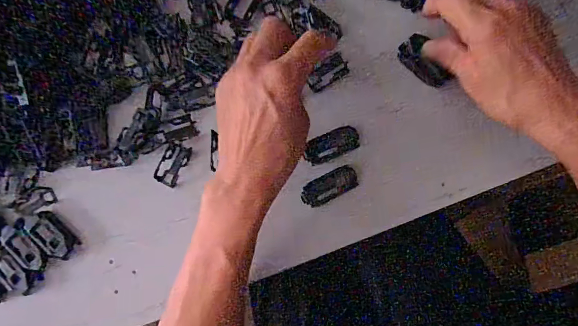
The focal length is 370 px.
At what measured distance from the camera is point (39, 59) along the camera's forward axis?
35.7 centimetres

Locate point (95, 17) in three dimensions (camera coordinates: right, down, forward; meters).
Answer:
(-0.174, -0.132, 0.374)

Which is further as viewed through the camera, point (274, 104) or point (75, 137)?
point (75, 137)

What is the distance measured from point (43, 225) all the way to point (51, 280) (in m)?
0.05

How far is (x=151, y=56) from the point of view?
37.2 cm

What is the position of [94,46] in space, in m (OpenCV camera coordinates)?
(-0.174, -0.105, 0.371)

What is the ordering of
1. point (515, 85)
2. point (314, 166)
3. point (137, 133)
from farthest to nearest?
point (137, 133) → point (314, 166) → point (515, 85)

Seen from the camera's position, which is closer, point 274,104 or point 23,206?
point 274,104

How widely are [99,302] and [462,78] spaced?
0.37 m

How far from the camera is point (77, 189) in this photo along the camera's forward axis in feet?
1.21

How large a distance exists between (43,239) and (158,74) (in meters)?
0.18

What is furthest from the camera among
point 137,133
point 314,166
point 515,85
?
point 137,133

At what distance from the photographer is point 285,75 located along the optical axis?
0.25 m

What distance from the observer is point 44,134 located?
0.36m

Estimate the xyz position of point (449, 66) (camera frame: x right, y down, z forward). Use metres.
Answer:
(0.126, -0.075, 0.280)

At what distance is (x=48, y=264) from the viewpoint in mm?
361

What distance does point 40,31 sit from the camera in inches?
14.15

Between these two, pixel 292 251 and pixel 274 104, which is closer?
pixel 274 104

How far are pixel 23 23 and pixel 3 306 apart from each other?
252 mm

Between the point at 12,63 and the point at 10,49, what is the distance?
1.2 cm

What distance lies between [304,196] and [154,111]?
15.9cm

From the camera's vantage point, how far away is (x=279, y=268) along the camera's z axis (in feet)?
1.08

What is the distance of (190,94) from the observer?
14.28 inches
